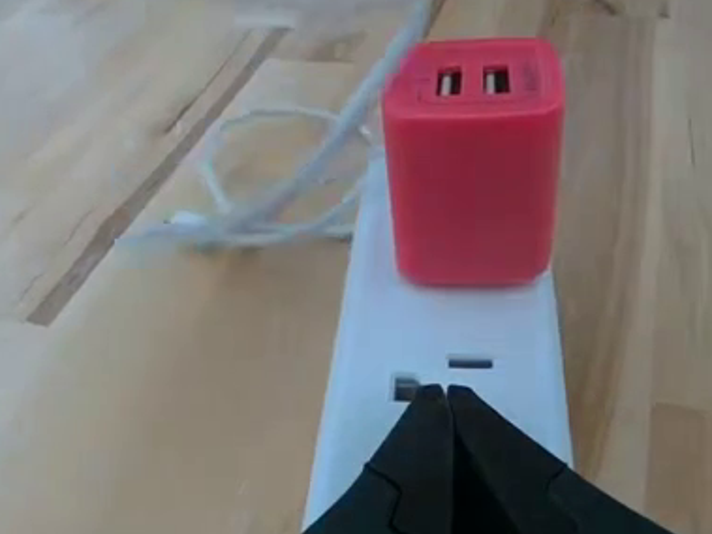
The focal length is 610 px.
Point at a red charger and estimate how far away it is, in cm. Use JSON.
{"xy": [474, 93], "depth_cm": 10.6}
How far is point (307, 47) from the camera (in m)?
0.286
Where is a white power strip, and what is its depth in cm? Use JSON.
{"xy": [474, 337], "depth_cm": 12.0}
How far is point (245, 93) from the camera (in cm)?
26.5
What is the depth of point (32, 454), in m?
0.148
